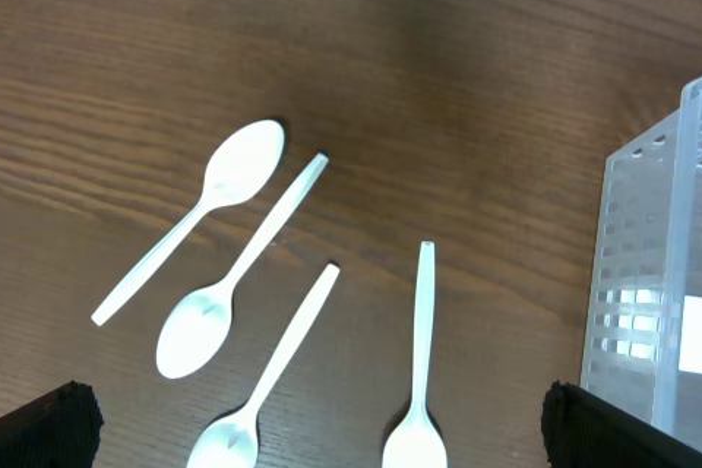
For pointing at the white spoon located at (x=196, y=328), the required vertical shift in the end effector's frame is down.
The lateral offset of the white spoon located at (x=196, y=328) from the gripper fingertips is 73 mm left.
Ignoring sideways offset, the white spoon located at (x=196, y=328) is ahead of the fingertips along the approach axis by 170 mm.
